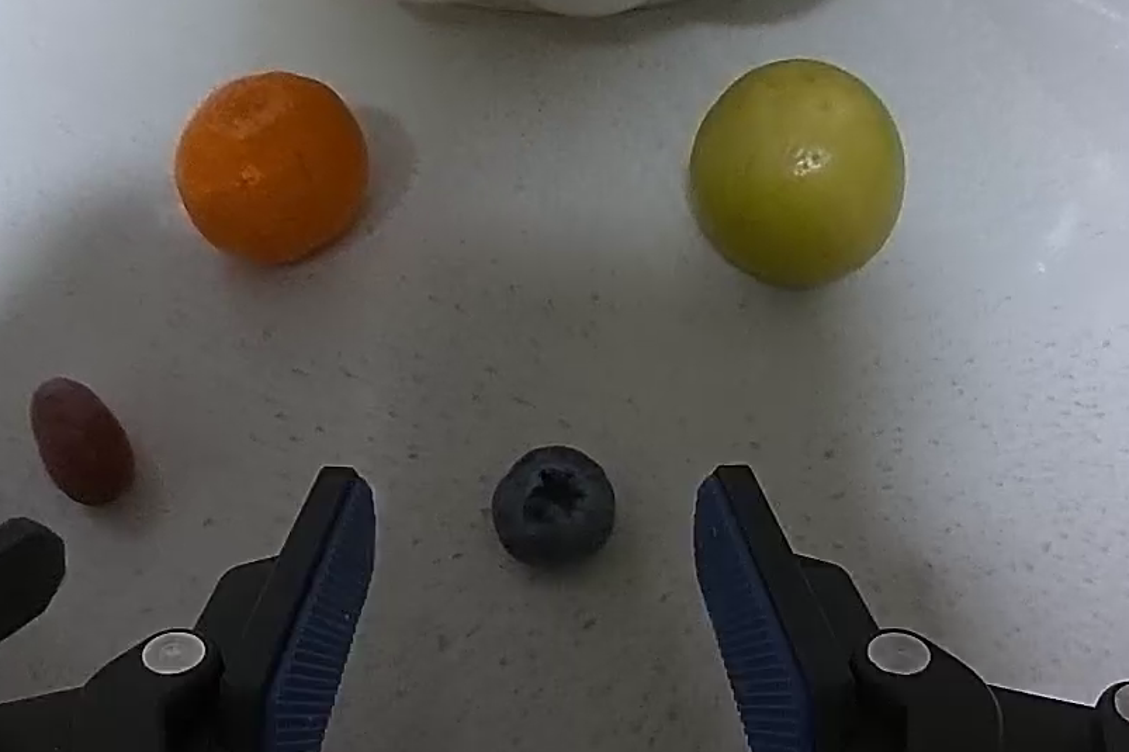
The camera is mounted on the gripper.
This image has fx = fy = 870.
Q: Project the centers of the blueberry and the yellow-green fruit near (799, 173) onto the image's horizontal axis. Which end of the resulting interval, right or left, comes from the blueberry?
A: left
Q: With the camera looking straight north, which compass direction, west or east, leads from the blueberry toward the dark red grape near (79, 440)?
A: west
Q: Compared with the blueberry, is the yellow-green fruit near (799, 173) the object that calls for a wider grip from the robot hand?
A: yes
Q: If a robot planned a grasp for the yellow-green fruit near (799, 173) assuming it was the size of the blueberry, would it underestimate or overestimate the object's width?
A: underestimate
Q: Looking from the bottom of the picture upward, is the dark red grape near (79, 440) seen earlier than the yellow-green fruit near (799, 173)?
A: yes
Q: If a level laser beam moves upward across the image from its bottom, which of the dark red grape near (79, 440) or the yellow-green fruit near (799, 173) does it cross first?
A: the dark red grape
